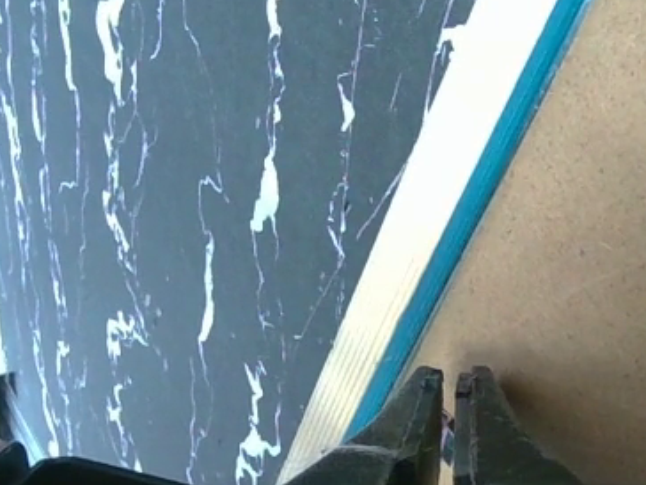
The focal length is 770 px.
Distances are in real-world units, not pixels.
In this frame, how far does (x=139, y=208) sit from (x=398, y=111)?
7.17 inches

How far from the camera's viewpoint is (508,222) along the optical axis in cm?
13.6

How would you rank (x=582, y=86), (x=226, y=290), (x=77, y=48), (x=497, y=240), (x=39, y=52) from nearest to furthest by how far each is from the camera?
(x=582, y=86), (x=497, y=240), (x=226, y=290), (x=77, y=48), (x=39, y=52)

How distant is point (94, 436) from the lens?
0.47 meters

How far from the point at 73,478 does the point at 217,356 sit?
0.10 m

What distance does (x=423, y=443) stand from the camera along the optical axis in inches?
4.35

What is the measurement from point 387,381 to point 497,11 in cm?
8.8

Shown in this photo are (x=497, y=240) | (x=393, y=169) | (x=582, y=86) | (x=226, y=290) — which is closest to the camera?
(x=582, y=86)

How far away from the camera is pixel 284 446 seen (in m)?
0.26

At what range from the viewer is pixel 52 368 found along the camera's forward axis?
1.737 feet

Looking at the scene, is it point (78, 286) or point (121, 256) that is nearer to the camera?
point (121, 256)

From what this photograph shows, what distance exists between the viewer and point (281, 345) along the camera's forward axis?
250 millimetres

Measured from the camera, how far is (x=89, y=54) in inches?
13.70

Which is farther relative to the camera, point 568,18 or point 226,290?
point 226,290

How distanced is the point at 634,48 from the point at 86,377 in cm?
41.4

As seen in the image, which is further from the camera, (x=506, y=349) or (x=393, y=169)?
(x=393, y=169)

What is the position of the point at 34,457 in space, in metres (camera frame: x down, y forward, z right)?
(0.170, 0.652, -0.221)

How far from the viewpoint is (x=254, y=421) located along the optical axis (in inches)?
10.99

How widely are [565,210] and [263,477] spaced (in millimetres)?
192

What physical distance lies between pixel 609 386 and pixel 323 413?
0.10 m

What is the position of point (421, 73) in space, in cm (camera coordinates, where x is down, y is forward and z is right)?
(-3.7, 16.9, 2.2)

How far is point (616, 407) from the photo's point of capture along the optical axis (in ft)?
0.39

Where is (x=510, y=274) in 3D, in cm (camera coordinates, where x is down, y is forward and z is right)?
(0.6, 13.8, 3.4)
